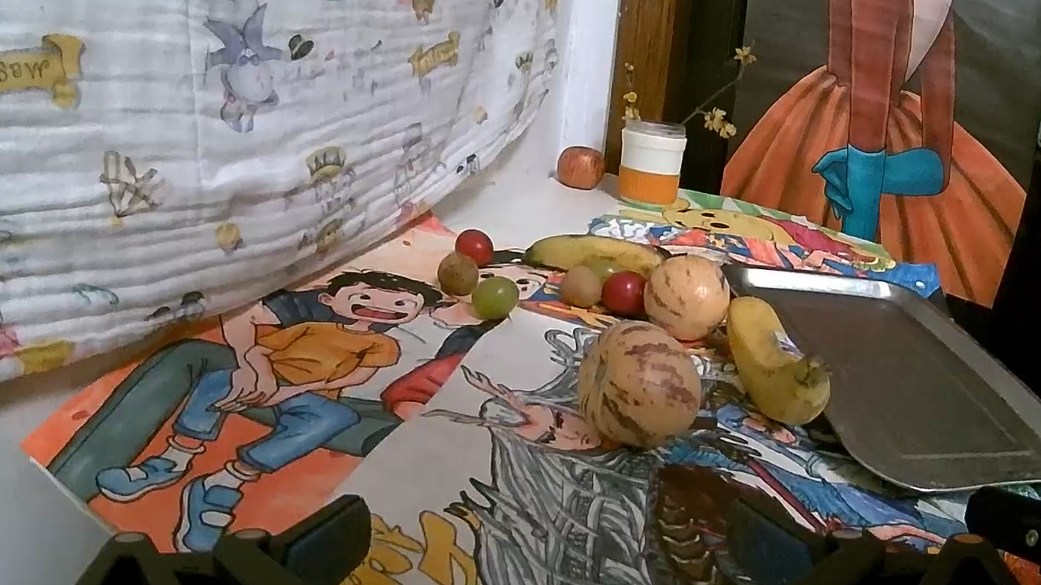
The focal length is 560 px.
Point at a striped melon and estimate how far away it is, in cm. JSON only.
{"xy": [640, 385], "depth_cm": 21.2}
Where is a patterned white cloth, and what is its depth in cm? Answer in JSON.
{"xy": [214, 66], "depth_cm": 20.1}
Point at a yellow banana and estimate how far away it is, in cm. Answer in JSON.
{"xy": [787, 382], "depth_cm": 23.8}
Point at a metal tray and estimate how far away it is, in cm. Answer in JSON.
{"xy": [925, 409], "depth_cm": 29.4}
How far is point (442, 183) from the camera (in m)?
0.46
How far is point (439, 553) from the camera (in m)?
0.17
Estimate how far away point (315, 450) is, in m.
0.21
